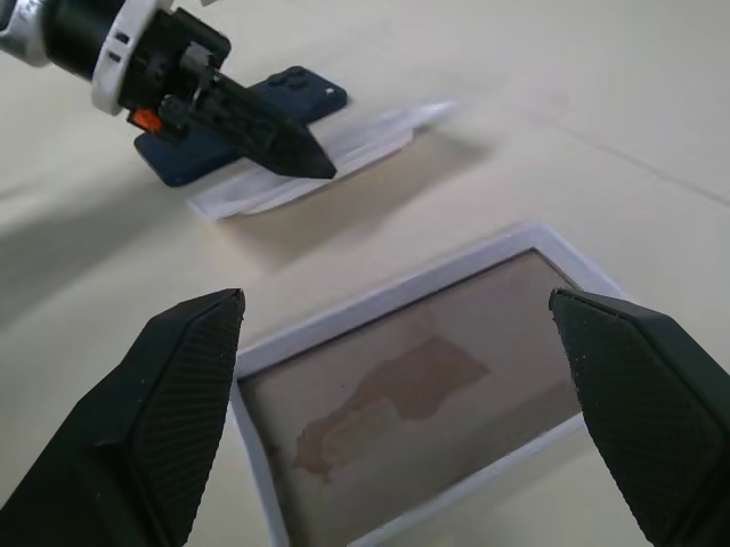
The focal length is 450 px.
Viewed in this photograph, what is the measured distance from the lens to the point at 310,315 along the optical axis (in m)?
0.225

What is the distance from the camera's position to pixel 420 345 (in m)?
0.204

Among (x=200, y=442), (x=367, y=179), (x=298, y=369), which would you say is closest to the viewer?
(x=200, y=442)

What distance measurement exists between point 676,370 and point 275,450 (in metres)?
0.154

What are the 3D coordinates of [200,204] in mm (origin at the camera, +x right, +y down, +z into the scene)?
(-105, -46, 298)

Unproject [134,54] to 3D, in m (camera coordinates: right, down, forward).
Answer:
(-0.110, -0.107, 0.217)

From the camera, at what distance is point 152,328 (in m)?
0.076

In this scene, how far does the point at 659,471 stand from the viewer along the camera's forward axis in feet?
0.218

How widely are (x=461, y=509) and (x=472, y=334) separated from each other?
75 mm

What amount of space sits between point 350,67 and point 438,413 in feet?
1.053

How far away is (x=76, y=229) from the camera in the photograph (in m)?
0.301

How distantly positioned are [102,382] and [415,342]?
15.3cm

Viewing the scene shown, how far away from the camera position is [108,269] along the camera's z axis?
270mm

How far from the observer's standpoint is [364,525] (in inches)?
6.23

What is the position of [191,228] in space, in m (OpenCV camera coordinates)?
(-0.106, -0.028, 0.283)

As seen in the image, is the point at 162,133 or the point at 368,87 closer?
the point at 162,133

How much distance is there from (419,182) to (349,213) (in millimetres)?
48

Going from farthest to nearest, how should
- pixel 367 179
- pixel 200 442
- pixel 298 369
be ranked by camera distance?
pixel 367 179 > pixel 298 369 > pixel 200 442

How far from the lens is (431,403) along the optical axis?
0.185 metres

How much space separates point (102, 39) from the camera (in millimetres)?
216

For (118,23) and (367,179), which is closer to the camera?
(118,23)

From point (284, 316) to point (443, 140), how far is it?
164 mm

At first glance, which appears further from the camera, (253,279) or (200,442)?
(253,279)
